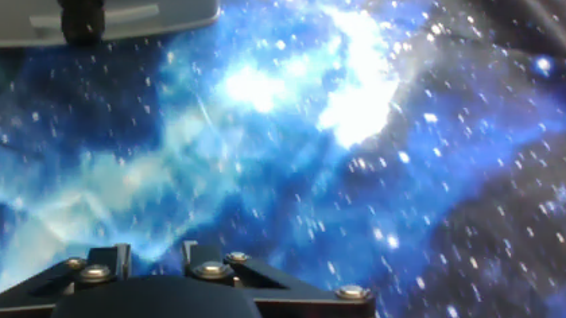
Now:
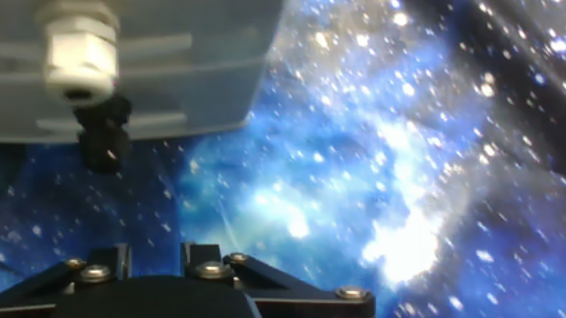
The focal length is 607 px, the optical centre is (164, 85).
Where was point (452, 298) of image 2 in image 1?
[400, 153]
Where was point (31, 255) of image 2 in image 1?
[32, 137]
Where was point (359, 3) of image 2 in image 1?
out of view
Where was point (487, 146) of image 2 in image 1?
[434, 26]
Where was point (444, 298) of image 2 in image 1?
[393, 153]
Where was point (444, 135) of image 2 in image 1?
[394, 19]
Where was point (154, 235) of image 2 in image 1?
[137, 115]
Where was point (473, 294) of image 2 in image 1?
[419, 148]
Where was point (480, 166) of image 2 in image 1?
[427, 43]
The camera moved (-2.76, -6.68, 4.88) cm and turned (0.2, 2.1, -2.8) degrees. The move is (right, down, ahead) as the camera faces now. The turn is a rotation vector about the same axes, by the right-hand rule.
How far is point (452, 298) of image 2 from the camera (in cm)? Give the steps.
Match in image 1: (400, 153)
Lens distortion: small
Without the rotation = (400, 153) rotated by (-0.2, -2.1, 2.8) degrees = (371, 165)
Parallax in y = 165 - 298 = -133 px
Pixels from centre = 165 - 85 = 80 px
Depth = (focal length * move down - pixels from centre * move ahead) / parallax = (607 * (-6.68) - 80 * 4.88) / (-133) = (-4054.76 - 390.4) / (-133) = -4445.16 / (-133) = 33.4 cm
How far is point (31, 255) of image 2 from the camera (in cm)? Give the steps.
Match in image 1: (32, 137)
Lens distortion: small
Without the rotation = (32, 137) rotated by (-0.2, -2.1, 2.8) degrees = (6, 132)
Parallax in y = 132 - 255 = -123 px
Pixels from centre = 132 - 85 = 47 px
Depth = (focal length * move down - pixels from centre * move ahead) / parallax = (607 * (-6.68) - 47 * 4.88) / (-123) = (-4054.76 - 229.36) / (-123) = -4284.12 / (-123) = 34.8 cm
